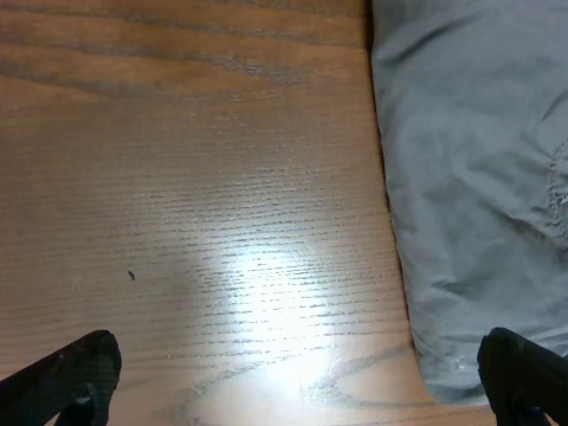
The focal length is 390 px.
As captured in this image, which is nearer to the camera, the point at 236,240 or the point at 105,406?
the point at 105,406

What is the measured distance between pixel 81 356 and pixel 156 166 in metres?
0.147

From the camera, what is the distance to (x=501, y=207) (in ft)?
0.829

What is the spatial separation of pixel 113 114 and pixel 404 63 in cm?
15.9

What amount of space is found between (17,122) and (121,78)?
57mm

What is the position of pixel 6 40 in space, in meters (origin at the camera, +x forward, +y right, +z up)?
(0.185, -0.130, 0.081)

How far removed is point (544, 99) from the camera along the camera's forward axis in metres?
0.230

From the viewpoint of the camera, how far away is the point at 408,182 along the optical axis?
0.778 ft

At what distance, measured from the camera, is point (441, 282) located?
267 mm

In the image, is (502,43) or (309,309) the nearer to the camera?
(502,43)

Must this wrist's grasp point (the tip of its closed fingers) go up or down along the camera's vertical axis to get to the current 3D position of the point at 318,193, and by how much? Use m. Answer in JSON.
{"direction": "up", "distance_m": 0.046}

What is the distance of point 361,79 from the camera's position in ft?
0.697

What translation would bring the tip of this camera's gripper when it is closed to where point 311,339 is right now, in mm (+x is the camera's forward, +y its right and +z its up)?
(174, 16, -55)

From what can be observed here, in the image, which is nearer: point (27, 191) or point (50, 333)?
point (27, 191)

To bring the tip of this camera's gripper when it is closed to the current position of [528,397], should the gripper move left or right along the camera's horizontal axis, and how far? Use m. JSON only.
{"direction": "right", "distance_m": 0.046}

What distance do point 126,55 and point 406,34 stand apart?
5.79 inches

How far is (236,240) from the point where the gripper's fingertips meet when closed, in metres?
0.145

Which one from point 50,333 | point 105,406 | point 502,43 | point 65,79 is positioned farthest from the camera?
point 50,333

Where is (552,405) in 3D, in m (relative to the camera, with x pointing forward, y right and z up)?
(0.068, 0.050, -0.036)

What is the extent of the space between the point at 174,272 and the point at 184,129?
87 mm

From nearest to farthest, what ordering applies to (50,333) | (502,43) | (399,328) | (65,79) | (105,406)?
1. (105,406)
2. (65,79)
3. (502,43)
4. (50,333)
5. (399,328)

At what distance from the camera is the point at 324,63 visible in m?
0.207

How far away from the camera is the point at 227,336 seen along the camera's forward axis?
25.9cm

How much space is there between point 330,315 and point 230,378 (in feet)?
0.275

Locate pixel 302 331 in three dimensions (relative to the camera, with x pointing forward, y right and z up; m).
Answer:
(0.266, 0.013, -0.083)

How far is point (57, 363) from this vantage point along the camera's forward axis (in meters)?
0.075

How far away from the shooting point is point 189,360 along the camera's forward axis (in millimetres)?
261
